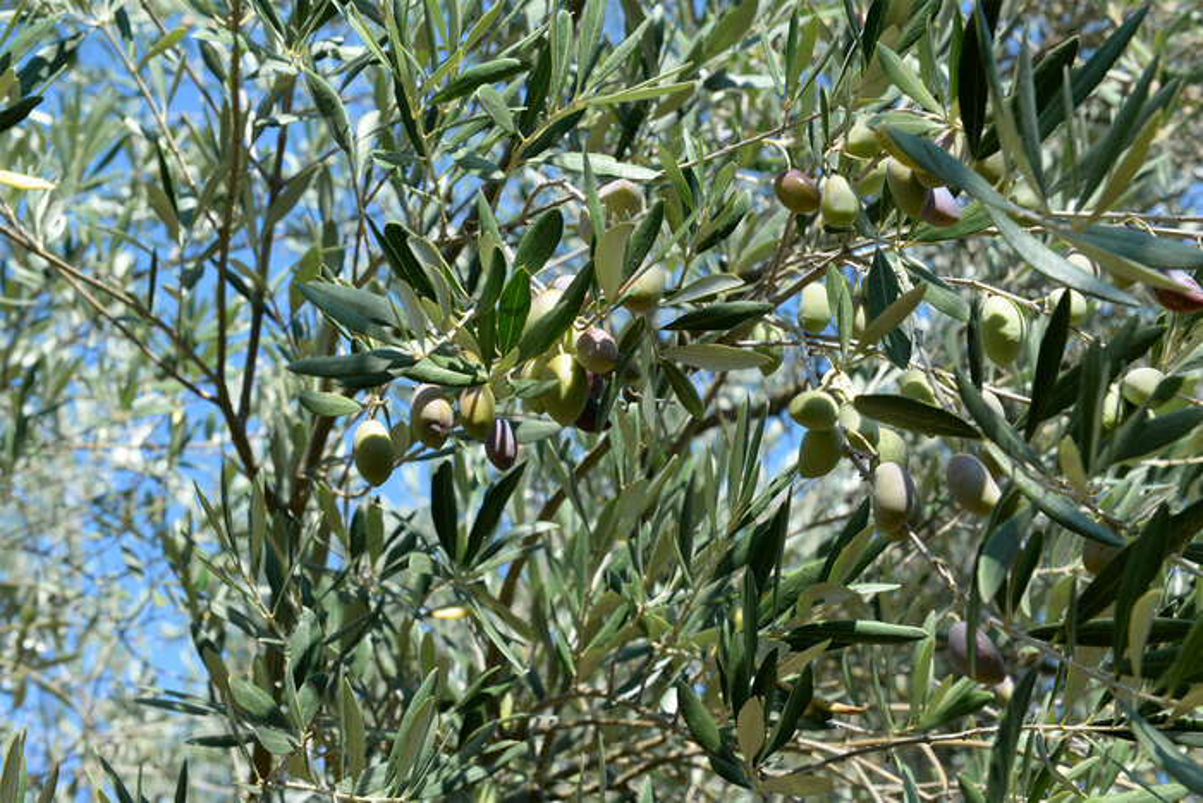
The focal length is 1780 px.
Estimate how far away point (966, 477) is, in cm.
57.6
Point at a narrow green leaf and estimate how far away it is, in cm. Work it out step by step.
Location: (1049, 365)
Edge pixels: (1028, 439), (1066, 293)
Apparent size = sqrt((1066 - 1028)^2 + (439 - 293)^2) = 151 px
Real size ≈ 4.6 cm
Distance = focal length * real size / apparent size = 1780 * 4.6 / 151 = 54.2 cm
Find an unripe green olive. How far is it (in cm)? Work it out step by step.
Location: (894, 499)
Edge pixels: (891, 463), (896, 539)
Apparent size = sqrt((896 - 891)^2 + (539 - 463)^2) = 76 px
Real size ≈ 2.5 cm
Distance = focal length * real size / apparent size = 1780 * 2.5 / 76 = 58.6 cm
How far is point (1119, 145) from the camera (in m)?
0.502
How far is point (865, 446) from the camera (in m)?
0.634
